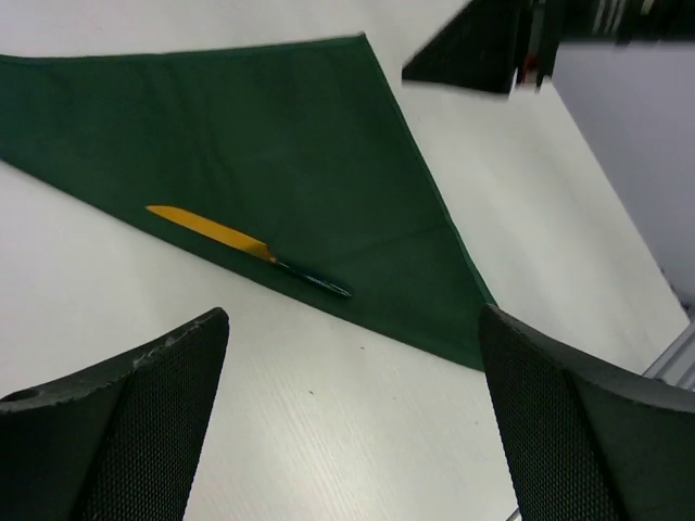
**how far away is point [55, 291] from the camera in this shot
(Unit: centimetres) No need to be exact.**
Close to 32 cm.

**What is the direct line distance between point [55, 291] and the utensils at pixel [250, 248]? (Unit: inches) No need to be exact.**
roughly 6 in

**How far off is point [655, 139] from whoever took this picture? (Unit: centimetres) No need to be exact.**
About 63 cm from the camera.

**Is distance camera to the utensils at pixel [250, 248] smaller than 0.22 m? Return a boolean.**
False

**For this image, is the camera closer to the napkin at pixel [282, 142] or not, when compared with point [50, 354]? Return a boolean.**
False

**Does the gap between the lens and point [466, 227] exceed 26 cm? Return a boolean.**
True

